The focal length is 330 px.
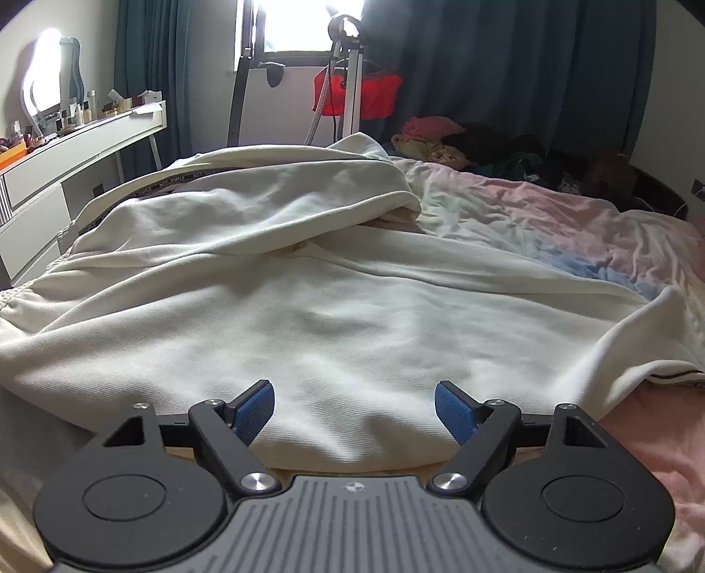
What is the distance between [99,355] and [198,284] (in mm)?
113

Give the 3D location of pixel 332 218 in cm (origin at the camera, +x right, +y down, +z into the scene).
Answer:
(-2.8, -10.1, 36.6)

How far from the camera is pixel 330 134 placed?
1.247 metres

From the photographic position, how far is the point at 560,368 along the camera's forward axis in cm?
26.0

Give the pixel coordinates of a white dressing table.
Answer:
(75, 154)

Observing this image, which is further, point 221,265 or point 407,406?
point 221,265

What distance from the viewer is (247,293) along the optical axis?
0.933ft

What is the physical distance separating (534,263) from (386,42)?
1.465 meters

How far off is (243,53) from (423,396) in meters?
1.957

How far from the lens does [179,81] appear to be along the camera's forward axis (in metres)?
1.268

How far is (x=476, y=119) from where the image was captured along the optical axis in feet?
4.687

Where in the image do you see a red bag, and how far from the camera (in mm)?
(377, 97), 1110 mm

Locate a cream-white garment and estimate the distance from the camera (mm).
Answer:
[335, 308], 295 mm

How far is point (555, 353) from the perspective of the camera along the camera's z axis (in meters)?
0.274

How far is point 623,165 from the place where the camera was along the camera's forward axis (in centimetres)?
115.1

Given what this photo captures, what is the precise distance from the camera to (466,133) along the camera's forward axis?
127.9 cm

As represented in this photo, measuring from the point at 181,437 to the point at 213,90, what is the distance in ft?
6.447

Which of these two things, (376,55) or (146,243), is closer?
(146,243)

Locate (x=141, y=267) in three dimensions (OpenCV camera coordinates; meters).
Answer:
(-0.211, -0.039, 0.271)

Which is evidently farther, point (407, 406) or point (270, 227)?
point (270, 227)
